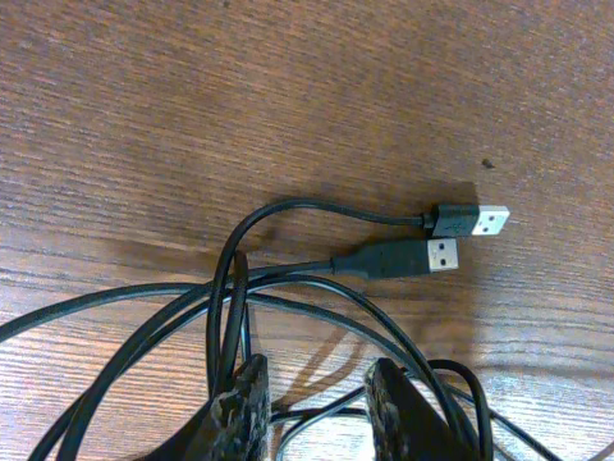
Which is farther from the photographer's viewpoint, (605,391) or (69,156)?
(605,391)

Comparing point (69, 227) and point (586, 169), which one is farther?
point (586, 169)

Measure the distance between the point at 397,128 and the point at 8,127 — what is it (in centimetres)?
12.5

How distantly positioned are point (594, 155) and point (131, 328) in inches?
7.66

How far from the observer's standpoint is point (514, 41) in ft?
0.501

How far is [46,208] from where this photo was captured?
0.136 meters

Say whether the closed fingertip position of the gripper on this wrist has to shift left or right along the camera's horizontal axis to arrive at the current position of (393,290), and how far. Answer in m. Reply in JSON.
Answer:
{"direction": "right", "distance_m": 0.030}

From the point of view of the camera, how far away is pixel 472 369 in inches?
6.90

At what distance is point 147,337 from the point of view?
13.4cm

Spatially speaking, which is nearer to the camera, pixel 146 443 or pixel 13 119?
pixel 13 119

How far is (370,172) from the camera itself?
152 mm

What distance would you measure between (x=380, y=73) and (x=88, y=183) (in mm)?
105

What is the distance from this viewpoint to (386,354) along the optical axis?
166 mm

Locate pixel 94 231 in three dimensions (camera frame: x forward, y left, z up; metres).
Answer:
(0.139, 0.069, 0.000)

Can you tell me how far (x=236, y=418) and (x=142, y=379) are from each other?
0.100m

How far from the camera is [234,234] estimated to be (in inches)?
5.63

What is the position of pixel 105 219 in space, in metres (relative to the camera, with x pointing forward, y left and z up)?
(0.139, 0.066, 0.004)

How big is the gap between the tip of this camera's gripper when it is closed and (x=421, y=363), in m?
0.069

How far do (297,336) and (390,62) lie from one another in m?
0.106

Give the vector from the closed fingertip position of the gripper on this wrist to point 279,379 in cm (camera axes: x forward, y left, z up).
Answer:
(6.5, 1.5, -2.3)

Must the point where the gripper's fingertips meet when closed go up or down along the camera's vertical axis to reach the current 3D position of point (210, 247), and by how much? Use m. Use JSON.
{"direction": "up", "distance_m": 0.028}

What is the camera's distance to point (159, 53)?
133mm

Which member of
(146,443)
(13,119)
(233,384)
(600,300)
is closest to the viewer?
(233,384)

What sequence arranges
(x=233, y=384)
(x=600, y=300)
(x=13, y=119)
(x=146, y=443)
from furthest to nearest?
(x=600, y=300)
(x=146, y=443)
(x=13, y=119)
(x=233, y=384)

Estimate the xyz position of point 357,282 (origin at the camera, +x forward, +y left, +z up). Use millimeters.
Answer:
(159, -20, -20)

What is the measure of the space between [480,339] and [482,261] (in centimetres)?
3.5

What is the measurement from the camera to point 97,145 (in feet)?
0.443
